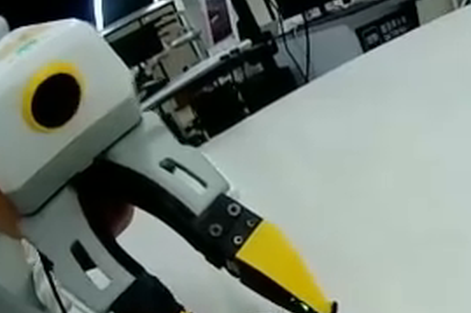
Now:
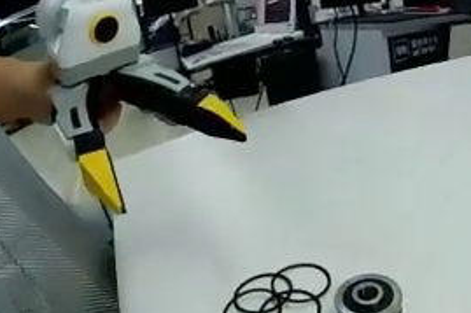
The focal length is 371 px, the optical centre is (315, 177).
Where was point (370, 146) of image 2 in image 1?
[336, 140]
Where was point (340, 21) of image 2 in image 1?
[305, 26]
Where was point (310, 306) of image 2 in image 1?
out of view
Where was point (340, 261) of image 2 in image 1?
hidden
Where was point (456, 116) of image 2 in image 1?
[432, 80]
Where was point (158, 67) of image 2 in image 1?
moved
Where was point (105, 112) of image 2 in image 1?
moved
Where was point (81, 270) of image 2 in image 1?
out of view
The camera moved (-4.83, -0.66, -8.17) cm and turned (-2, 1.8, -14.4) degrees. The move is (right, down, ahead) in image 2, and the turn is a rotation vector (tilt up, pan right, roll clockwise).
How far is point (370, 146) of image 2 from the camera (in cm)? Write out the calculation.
Match in image 1: (336, 140)
Lens distortion: small
Without the rotation = (336, 140) rotated by (2, -1.8, 14.4) degrees = (335, 132)
Parallax in x = 335 - 370 = -35 px
Pixels from centre = 335 - 315 = 20 px
Depth = (focal length * move right - pixels from centre * move ahead) / parallax = (371 * (-4.83) - 20 * (-8.17)) / (-35) = (-1791.93 - (-163.4)) / (-35) = -1628.53 / (-35) = 46.5 cm
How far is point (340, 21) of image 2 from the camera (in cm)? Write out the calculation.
Match in image 1: (305, 26)
Lens distortion: too large to triangulate
Depth by eye: about 230.3 cm
